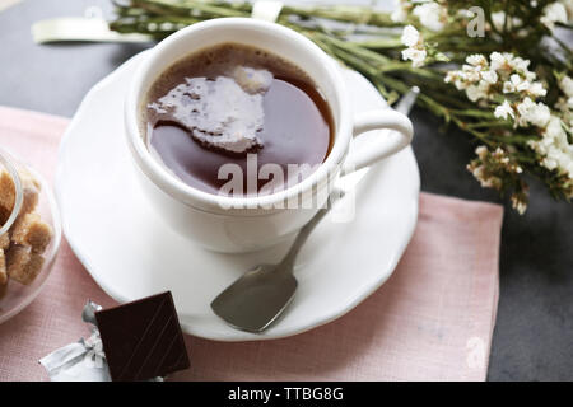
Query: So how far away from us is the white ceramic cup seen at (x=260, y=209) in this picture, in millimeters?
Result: 388 mm
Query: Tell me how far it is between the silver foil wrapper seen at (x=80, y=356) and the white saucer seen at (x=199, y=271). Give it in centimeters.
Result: 6.1 cm
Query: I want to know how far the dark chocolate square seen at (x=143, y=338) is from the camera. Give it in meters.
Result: 0.405 m
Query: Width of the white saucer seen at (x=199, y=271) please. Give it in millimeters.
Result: 150 mm
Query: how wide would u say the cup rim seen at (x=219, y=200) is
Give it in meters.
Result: 0.086 m
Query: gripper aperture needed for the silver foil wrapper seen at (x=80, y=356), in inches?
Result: 1.4 in
